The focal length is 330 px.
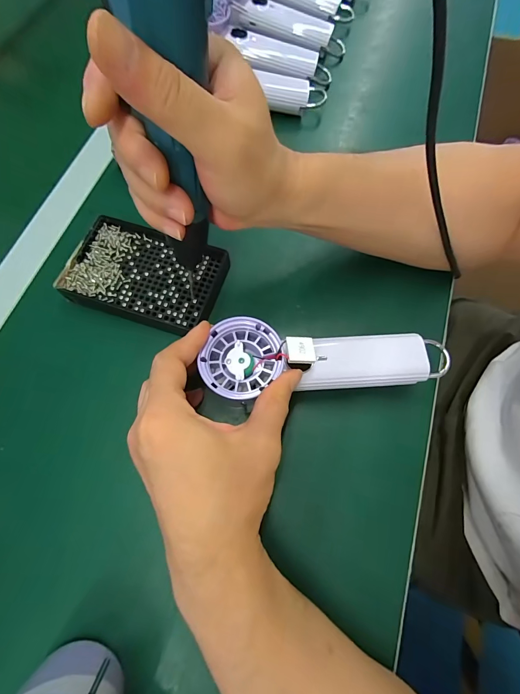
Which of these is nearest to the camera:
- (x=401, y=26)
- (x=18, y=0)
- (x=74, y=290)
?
(x=74, y=290)

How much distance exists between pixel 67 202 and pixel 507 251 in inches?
16.83

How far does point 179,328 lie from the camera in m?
0.297

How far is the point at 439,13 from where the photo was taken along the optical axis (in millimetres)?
143

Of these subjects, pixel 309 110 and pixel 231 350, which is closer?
pixel 231 350

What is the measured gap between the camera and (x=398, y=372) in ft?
0.834

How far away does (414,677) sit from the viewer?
777mm

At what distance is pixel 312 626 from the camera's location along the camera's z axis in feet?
0.604

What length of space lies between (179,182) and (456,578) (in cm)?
45.9

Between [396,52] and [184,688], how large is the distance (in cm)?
74.0

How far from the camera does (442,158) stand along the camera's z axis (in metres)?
0.263

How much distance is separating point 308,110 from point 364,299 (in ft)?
0.815

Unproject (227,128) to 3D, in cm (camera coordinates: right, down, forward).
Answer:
(-1.6, -10.2, 15.3)

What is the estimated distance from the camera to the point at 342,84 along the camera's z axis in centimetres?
42.7

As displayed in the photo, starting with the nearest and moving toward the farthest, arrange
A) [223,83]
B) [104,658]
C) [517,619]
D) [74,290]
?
[223,83] < [104,658] < [74,290] < [517,619]

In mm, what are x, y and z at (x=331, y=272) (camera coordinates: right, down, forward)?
(75, -78, 346)

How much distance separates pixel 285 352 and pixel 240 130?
13.7 centimetres

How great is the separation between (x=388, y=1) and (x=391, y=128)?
274mm

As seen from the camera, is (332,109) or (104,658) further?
(332,109)

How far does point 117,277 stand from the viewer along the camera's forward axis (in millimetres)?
307

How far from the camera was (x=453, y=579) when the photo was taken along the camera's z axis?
35.6cm

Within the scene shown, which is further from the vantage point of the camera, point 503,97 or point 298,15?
point 503,97

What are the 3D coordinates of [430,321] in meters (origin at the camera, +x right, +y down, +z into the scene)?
(0.176, -0.026, 0.342)
